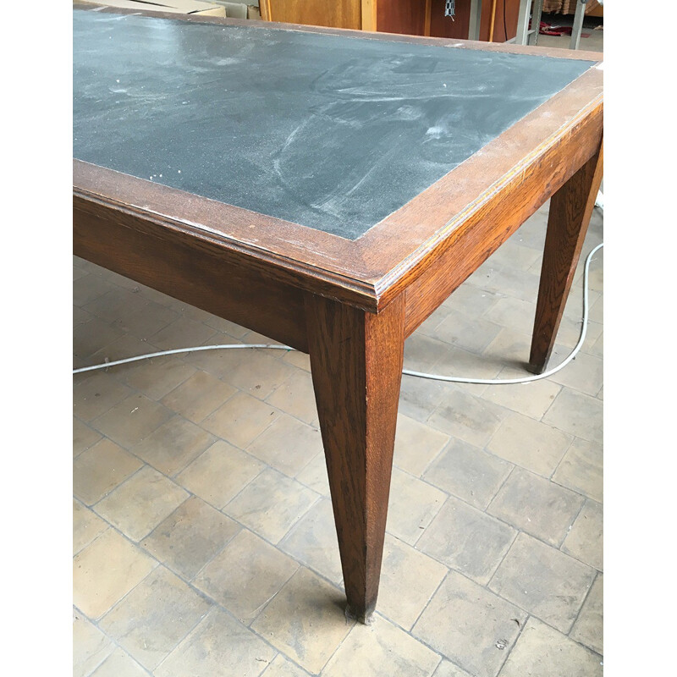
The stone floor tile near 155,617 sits 2.159 m from the camera.
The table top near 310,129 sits 2.011 m from the camera.
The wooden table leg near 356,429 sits 1.760 m from the camera.
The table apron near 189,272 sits 1.798 m from the camera.
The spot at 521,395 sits 2.700 m from the camera.
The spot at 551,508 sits 2.349 m from the camera.
